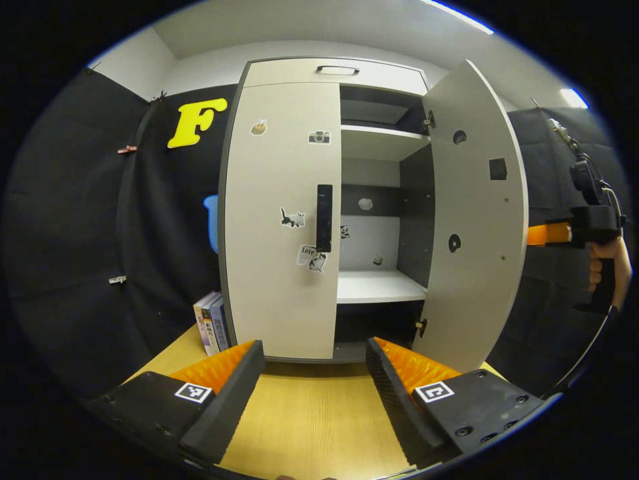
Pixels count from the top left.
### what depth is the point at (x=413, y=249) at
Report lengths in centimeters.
61.3

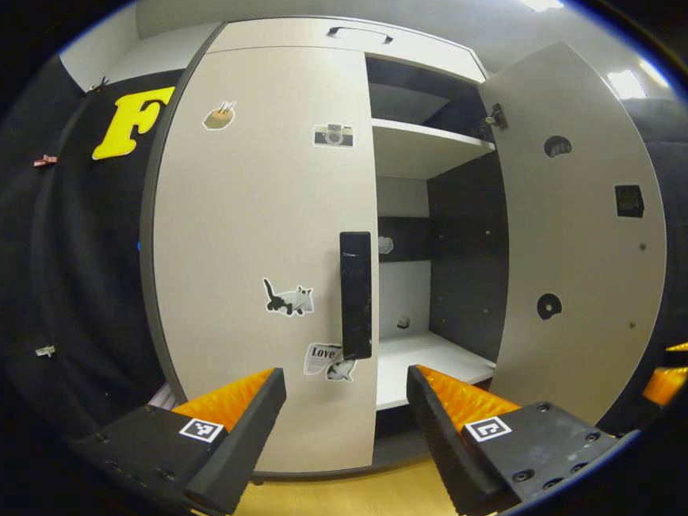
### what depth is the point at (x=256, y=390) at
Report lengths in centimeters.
11.7

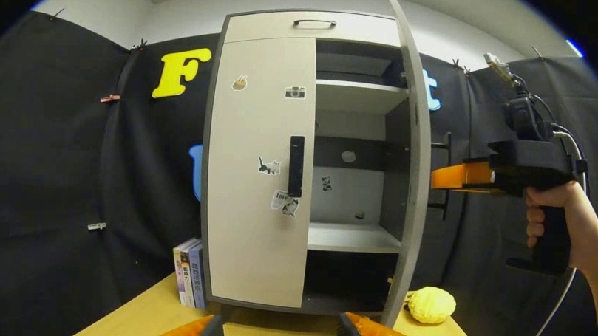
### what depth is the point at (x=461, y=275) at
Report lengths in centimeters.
82.4

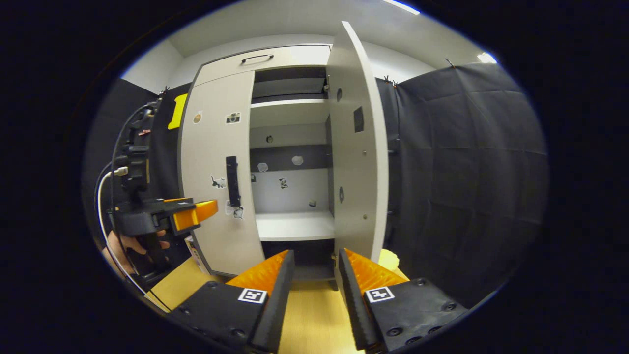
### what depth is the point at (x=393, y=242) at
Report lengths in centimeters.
106.4

